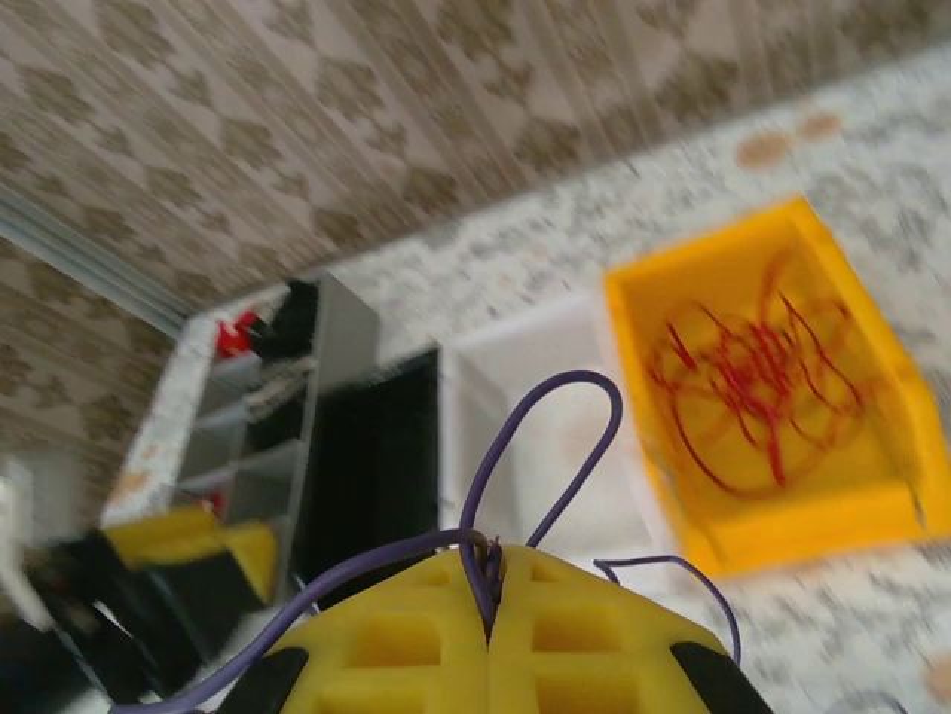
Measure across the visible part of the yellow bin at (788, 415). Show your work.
Physical span ≈ 18.0 cm
Edges: (738, 223), (820, 553)
Span in the image = √((820 − 738)² + (553 − 223)²) = 340 px
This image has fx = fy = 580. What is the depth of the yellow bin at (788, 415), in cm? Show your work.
Distance = focal length × physical span ÷ span in the image = 580 × 18.0 ÷ 340 = 30.7 cm
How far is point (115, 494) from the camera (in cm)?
70.6
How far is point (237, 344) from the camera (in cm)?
58.2
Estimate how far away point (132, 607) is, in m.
0.26
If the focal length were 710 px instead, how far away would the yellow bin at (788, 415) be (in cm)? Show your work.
Distance = focal length × physical span ÷ span in the image = 710 × 18.0 ÷ 340 = 37.6 cm
